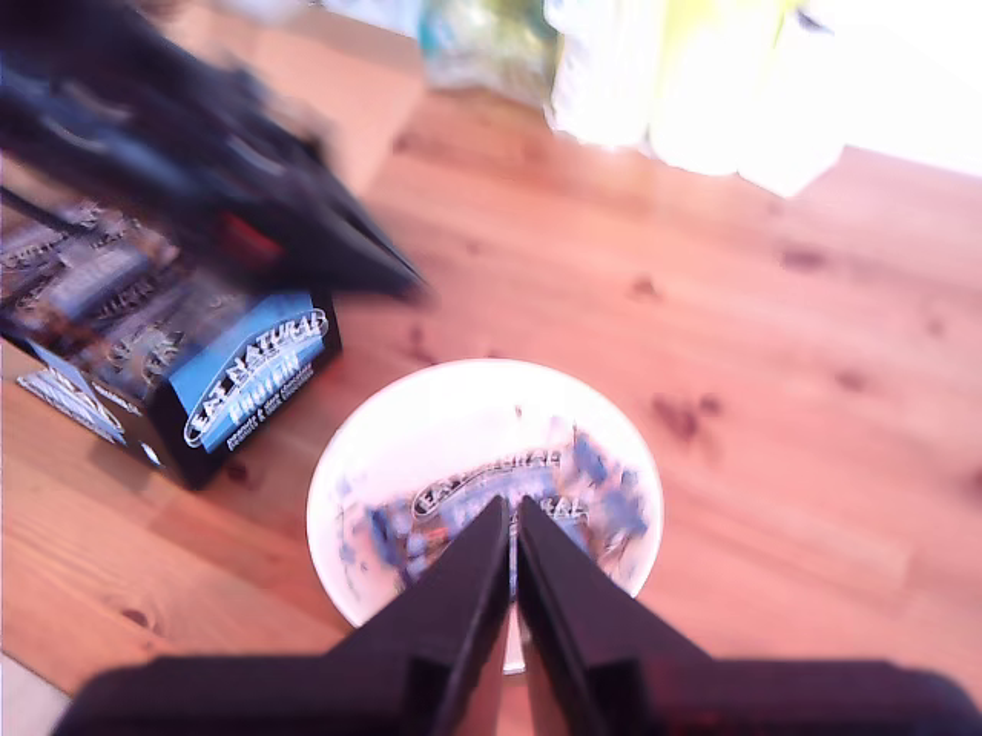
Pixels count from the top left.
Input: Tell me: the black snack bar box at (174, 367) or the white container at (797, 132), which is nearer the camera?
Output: The black snack bar box.
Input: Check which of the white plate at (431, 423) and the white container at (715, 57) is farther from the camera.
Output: The white container.
